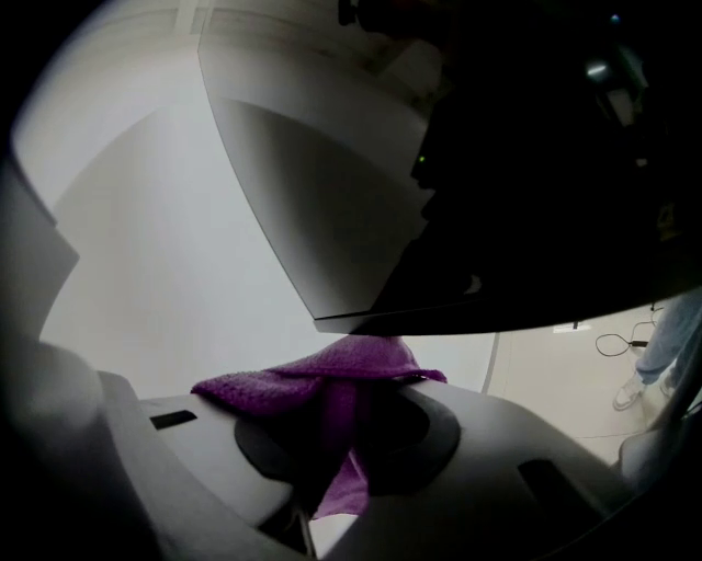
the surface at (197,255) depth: 212 millimetres
